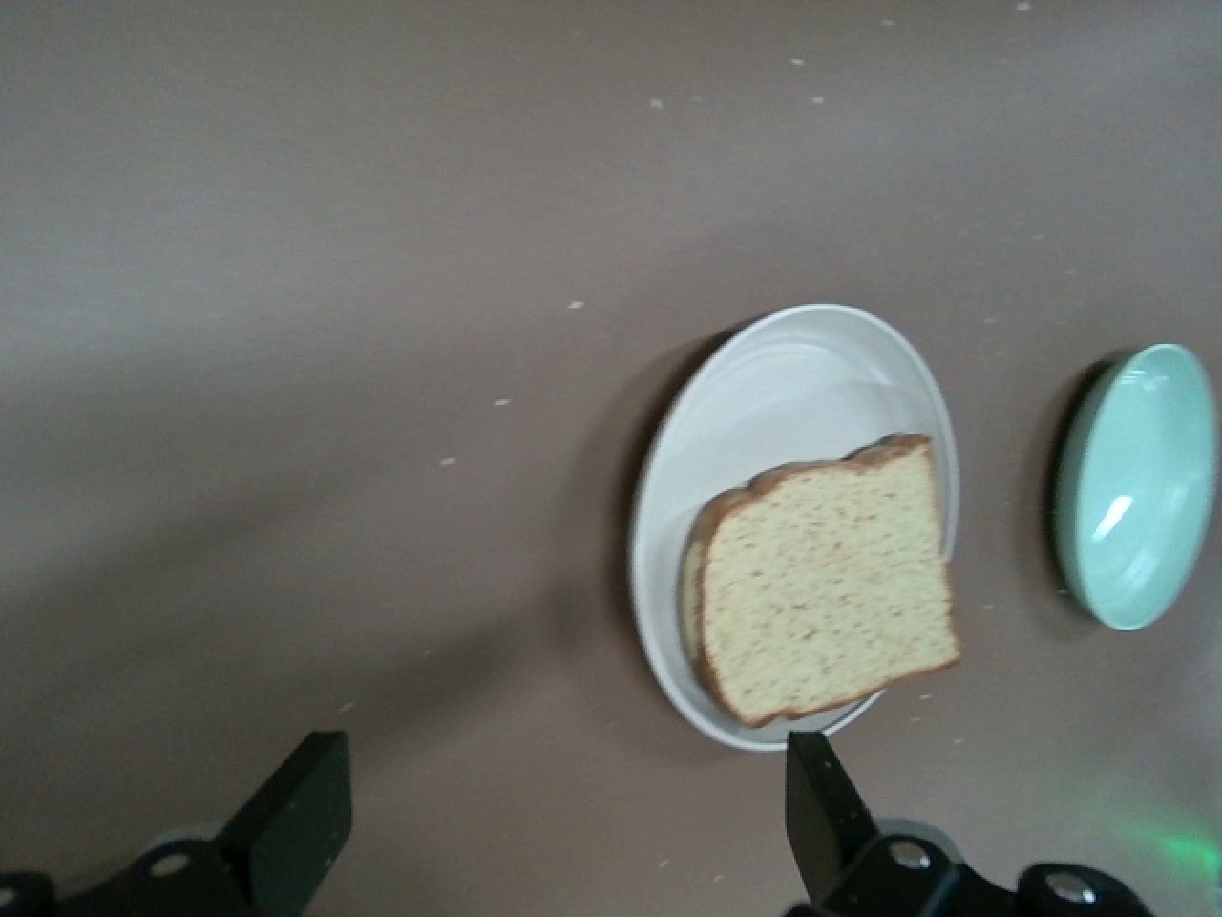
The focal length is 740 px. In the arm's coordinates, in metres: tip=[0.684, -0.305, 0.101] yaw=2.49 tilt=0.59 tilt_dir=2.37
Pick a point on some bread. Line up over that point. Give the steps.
Bread: pixel (821, 581)
Going straight down, the gripper lands at: (405, 606)
Gap right in the image ≈ 0.176 m
Gap up in the image ≈ -0.017 m, after correcting for the viewing angle (in raw pixels, the point is above the landing spot)
Image right, in the arm's axes = (cos(yaw), sin(yaw)) = (cos(2.49), sin(2.49)) = (-0.795, 0.606)
Image up, in the arm's axes = (-sin(yaw), cos(yaw)) = (-0.606, -0.795)
Move = gap right × image right + gap up × image up = 0.176 × (-0.795, 0.606) + (-0.017) × (-0.606, -0.795) = (-0.130, 0.120) m
Goal = tip + move = (0.684, -0.305) + (-0.130, 0.120) = (0.554, -0.185) m
Distance to move = √((-0.130)² + 0.120²) = 0.177 m
Lined up before the move (within 0.02 m)? 0.177 ≥ 0.02, so no
